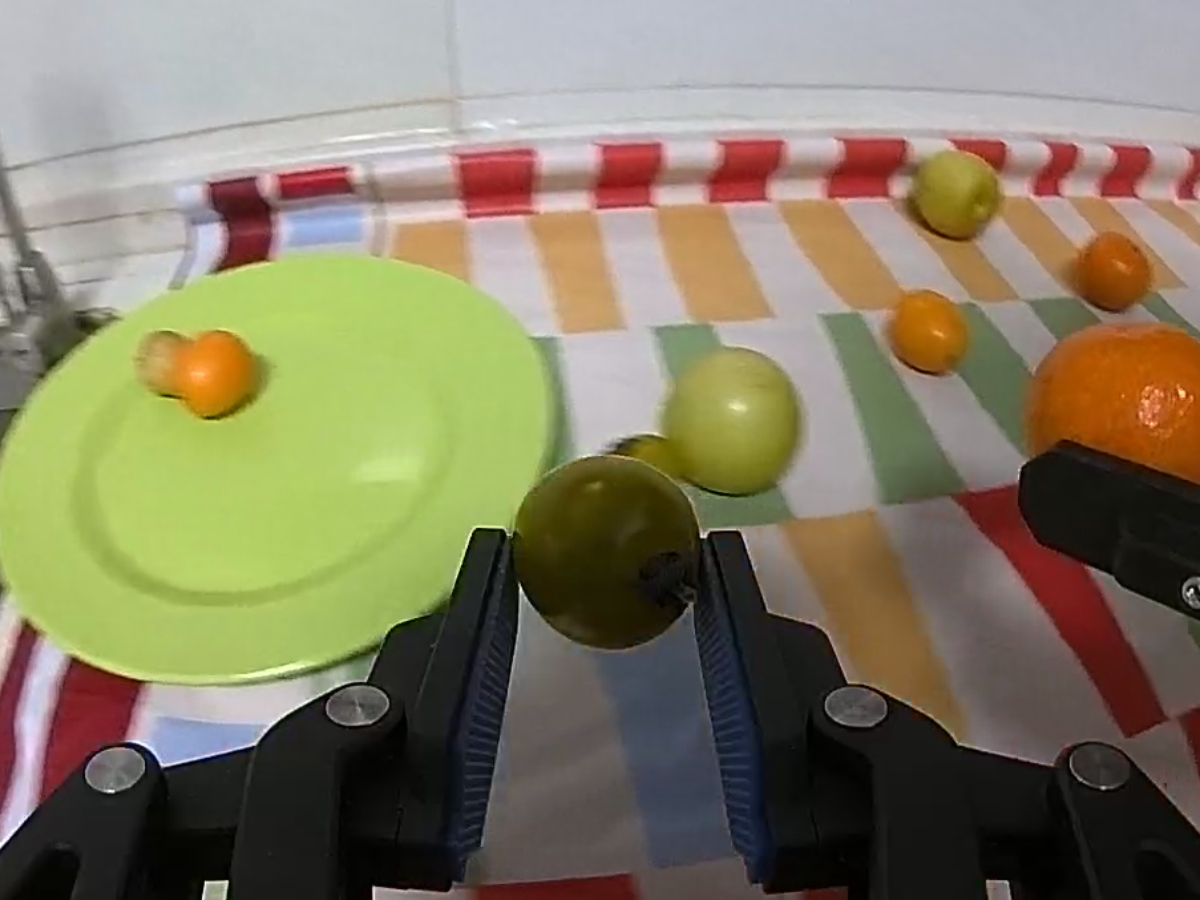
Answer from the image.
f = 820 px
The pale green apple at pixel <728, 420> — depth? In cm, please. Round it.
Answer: 26 cm
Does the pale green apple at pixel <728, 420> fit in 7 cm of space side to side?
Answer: Yes
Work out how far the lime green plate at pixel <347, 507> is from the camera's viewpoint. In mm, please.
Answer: 267 mm
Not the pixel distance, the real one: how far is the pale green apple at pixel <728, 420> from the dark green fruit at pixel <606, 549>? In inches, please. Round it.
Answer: 6 in
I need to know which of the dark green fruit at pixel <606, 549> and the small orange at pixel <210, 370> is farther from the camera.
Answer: The small orange
